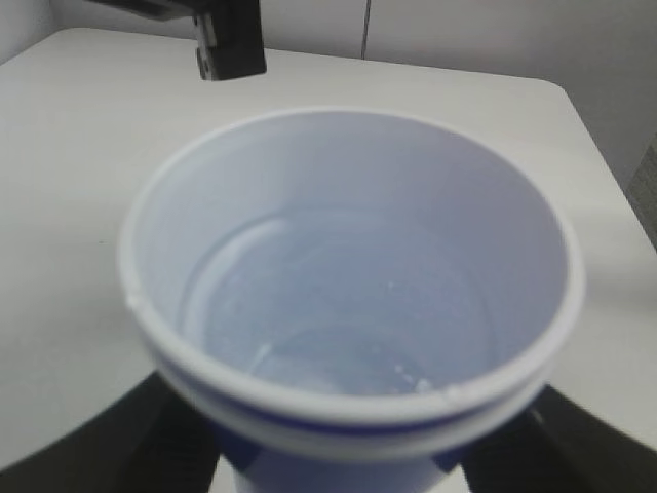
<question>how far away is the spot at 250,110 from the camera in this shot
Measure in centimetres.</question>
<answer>48.3 centimeters</answer>
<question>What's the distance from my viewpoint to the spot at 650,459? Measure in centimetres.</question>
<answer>6.7 centimeters</answer>
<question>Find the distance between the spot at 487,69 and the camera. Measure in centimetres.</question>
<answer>61.8 centimeters</answer>
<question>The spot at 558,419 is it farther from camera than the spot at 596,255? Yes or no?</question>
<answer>no</answer>
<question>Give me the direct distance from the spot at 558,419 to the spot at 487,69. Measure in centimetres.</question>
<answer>60.6 centimeters</answer>
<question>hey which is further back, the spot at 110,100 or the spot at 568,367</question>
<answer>the spot at 110,100</answer>
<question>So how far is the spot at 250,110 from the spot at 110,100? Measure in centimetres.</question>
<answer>13.1 centimeters</answer>
